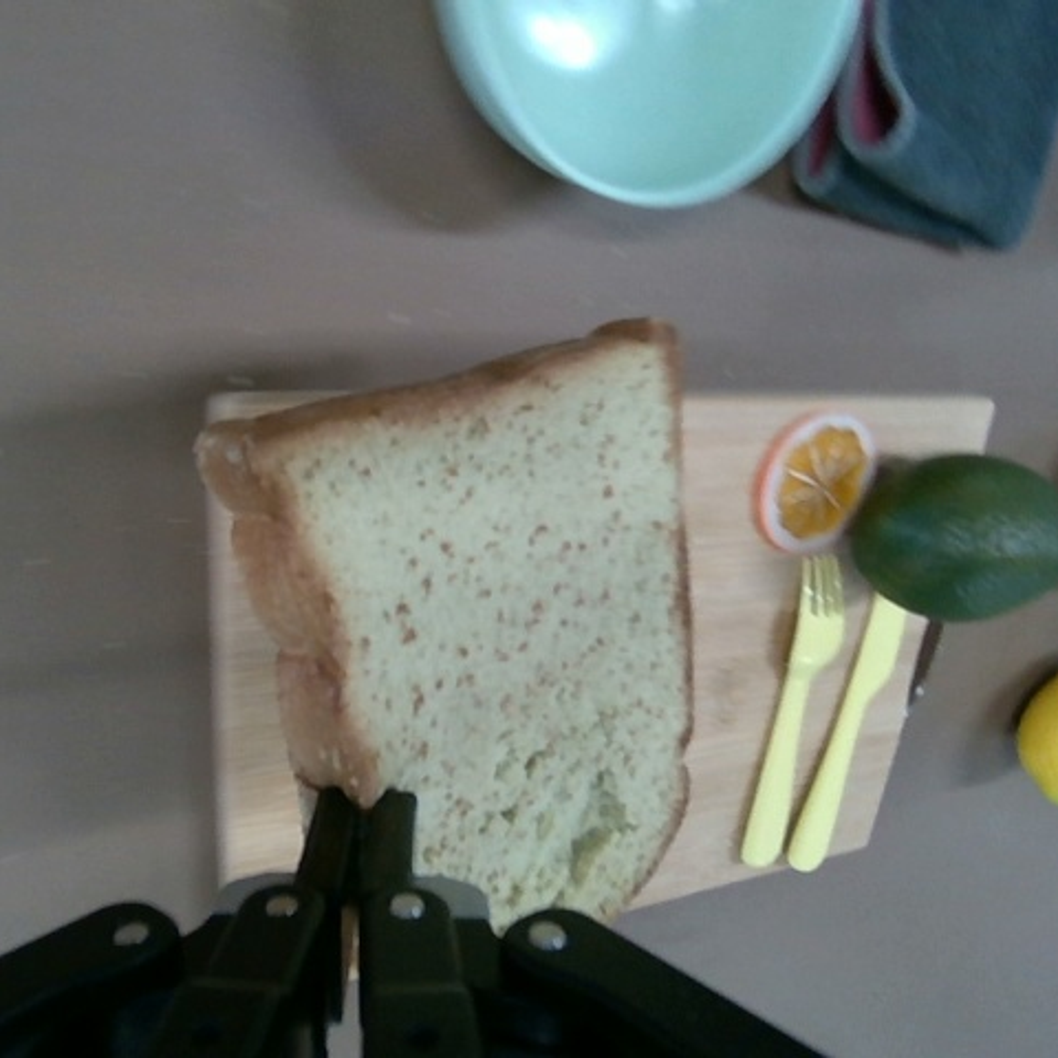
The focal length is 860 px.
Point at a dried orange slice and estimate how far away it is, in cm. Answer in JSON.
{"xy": [814, 472], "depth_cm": 33.4}
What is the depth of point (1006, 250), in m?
0.34
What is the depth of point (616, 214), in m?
0.29
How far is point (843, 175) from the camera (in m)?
0.29
